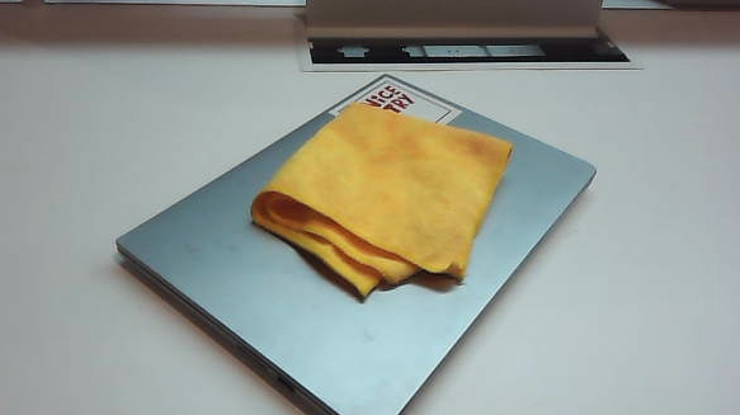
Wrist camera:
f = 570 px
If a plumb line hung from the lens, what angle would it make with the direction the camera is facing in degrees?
48 deg
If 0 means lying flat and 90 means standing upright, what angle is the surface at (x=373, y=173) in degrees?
7 deg
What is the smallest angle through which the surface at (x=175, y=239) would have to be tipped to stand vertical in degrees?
90 deg
